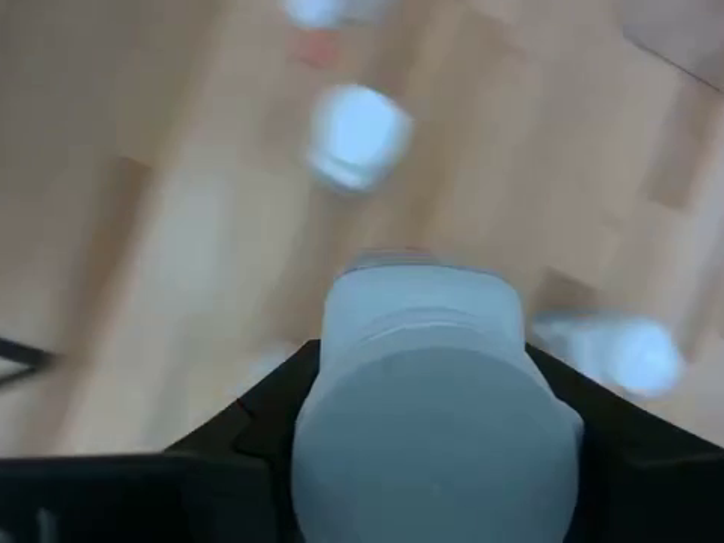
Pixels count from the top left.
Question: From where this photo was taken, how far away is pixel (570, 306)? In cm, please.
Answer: 34.7

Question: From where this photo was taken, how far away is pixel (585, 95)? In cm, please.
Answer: 34.4

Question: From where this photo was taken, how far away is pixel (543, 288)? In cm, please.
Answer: 34.5

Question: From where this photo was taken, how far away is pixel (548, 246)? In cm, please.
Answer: 34.4

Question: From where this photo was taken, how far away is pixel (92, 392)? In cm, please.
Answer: 30.9

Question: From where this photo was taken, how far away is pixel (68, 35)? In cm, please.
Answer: 30.1

